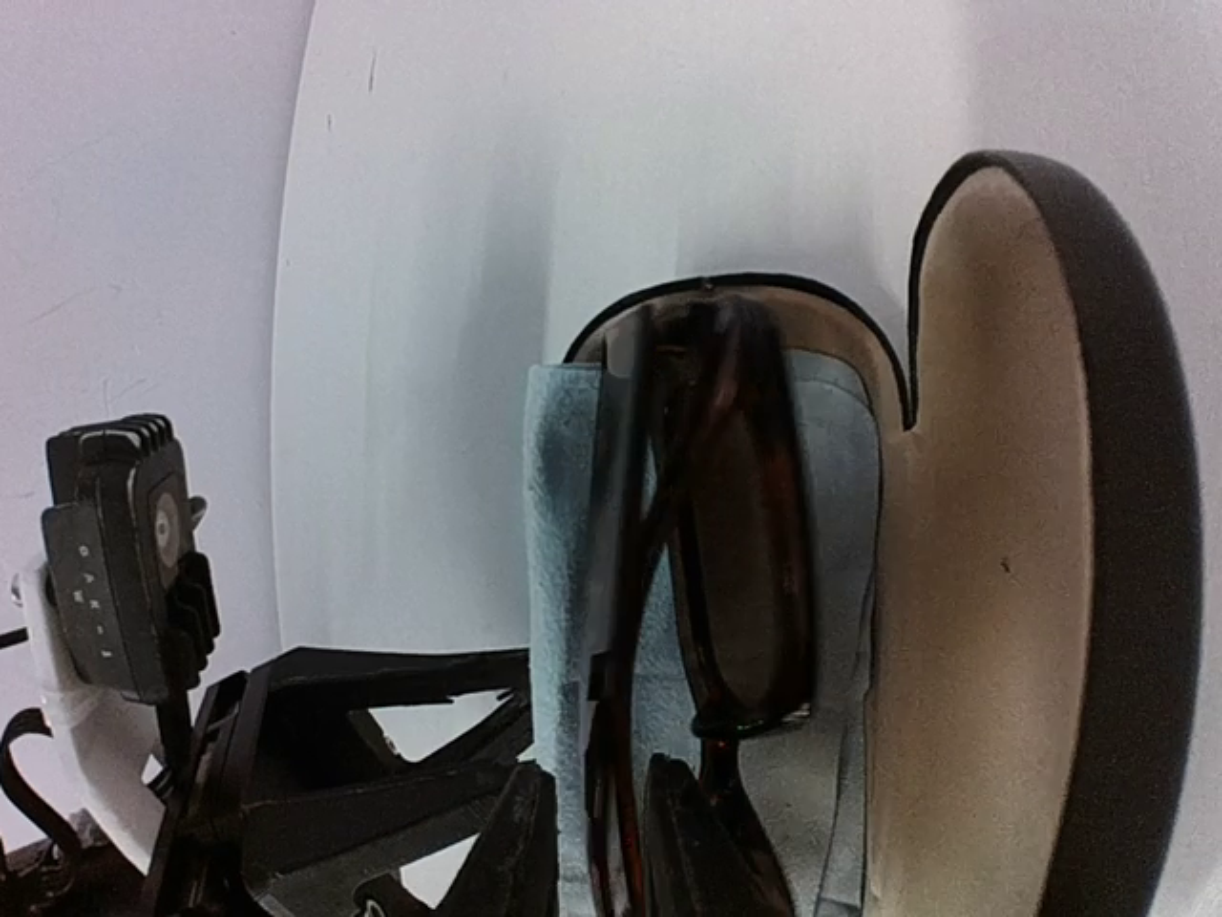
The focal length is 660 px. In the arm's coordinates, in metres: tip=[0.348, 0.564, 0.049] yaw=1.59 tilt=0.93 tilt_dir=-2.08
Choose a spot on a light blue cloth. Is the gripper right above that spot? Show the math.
Light blue cloth: pixel (804, 774)
Where the gripper would land: (628, 776)
Error right in the image: about 0.018 m
Error up in the image: about -0.004 m
Image right, in the arm's axes = (cos(yaw), sin(yaw)) = (cos(1.59), sin(1.59)) = (-0.019, 1.000)
Image up, in the arm's axes = (-sin(yaw), cos(yaw)) = (-1.000, -0.019)
Move = error right * image right + error up * image up = 0.018 * (-0.019, 1.000) + (-0.004) * (-1.000, -0.019) = (0.004, 0.018) m
New position = tip + move = (0.348, 0.564) + (0.004, 0.018) = (0.352, 0.582) m
Length of the move = sqrt(0.004^2 + 0.018^2) = 0.018 m
Lined up (within 0.02 m)? 0.018 < 0.02, so yes
